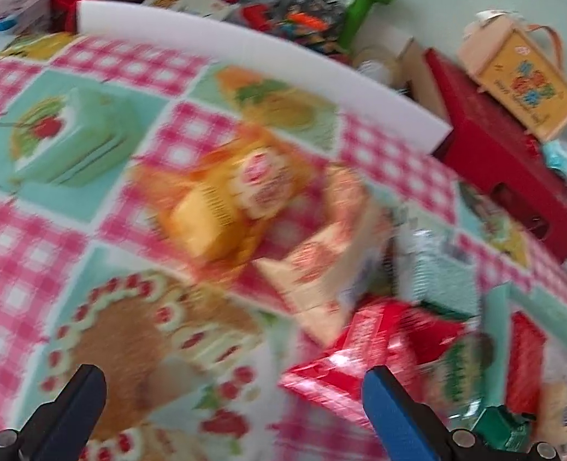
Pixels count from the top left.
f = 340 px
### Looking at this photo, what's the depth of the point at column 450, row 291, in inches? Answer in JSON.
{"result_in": 8}

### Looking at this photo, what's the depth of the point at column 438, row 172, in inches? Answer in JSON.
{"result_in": 12}

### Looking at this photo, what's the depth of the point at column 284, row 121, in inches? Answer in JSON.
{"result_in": 10}

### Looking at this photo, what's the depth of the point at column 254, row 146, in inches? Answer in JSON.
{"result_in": 7}

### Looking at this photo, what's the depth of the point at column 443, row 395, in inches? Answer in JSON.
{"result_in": 7}

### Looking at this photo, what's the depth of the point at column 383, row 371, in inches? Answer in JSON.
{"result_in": 4}

